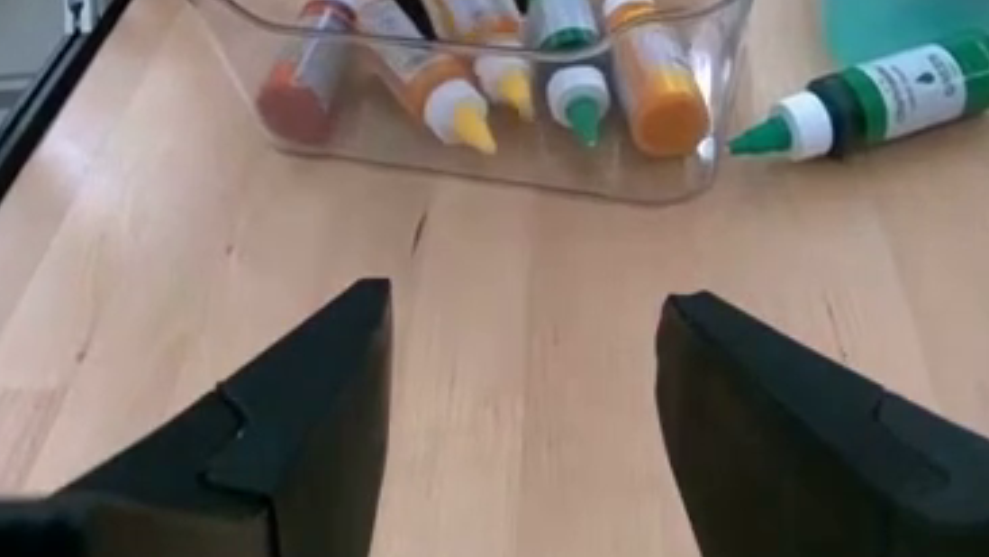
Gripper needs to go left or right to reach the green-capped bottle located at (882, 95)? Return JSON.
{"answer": "right"}
